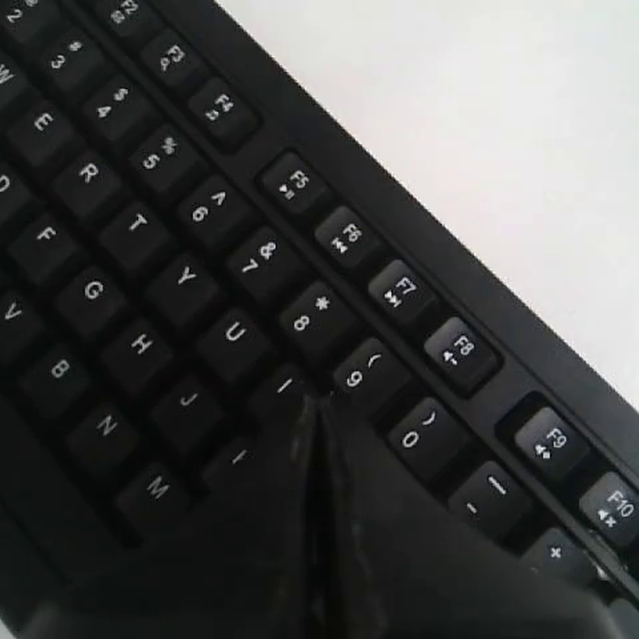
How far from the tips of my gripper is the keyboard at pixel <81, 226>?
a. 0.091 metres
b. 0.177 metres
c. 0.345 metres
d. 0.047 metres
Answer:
a
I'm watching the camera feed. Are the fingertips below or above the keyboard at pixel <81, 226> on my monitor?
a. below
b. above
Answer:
a
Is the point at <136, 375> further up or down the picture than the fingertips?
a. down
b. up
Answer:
b
